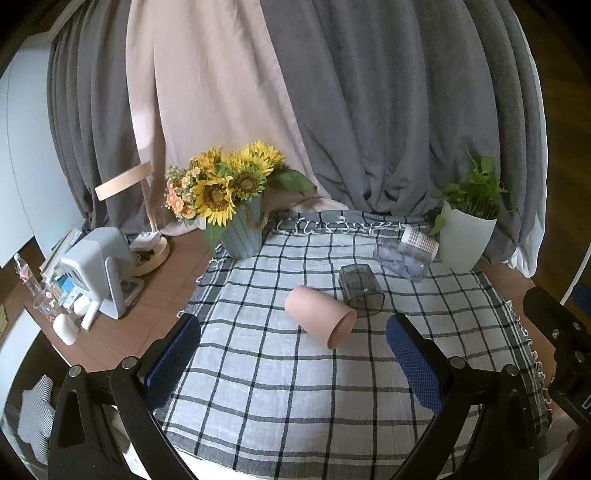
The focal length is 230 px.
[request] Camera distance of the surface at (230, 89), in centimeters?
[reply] I'd say 39 cm.
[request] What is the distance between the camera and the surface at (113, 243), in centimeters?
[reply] Close to 33 cm.
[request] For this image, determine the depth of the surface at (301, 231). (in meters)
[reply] Somewhere near 0.53 m.
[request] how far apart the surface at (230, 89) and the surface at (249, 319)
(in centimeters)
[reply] Estimated: 47 cm.
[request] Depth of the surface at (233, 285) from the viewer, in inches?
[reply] About 16 in from the camera.
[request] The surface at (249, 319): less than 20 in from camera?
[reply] yes
